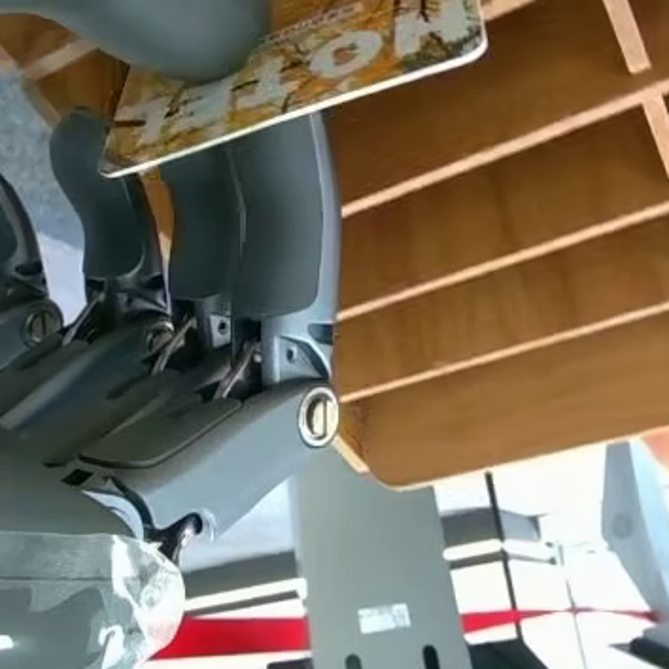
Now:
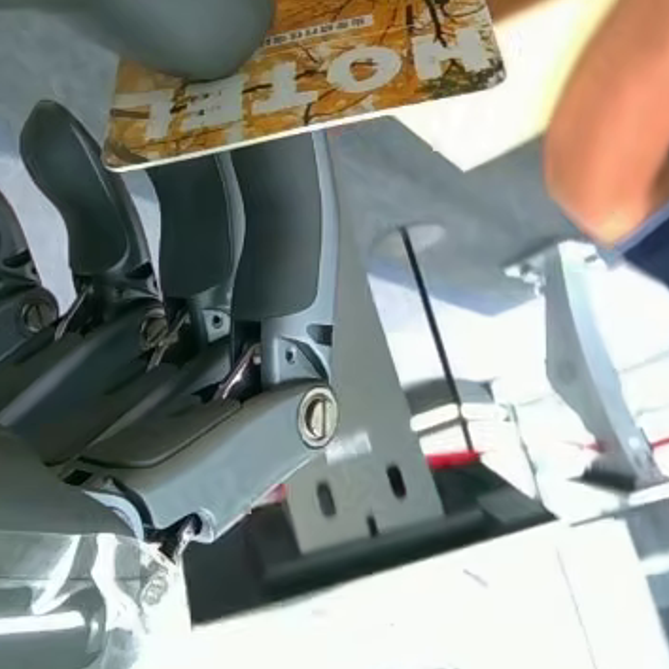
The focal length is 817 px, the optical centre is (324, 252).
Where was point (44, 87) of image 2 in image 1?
hidden
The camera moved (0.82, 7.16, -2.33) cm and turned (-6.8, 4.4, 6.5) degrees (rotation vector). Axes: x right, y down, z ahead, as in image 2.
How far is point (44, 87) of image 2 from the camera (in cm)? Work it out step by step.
Match in image 1: hidden, so can't triangulate
Depth ≈ 176.1 cm
